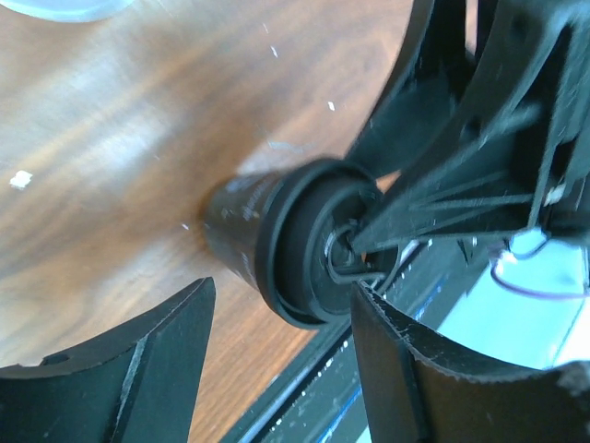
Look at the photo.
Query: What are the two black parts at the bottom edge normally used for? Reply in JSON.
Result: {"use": "gripping and holding objects"}
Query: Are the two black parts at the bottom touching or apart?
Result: Apart
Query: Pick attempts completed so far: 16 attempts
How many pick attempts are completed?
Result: 16 attempts have been completed so far.
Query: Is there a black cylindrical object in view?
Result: Yes, there is a black cylindrical object near the middle.
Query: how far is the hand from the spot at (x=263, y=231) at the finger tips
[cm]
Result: ~2.5 cm
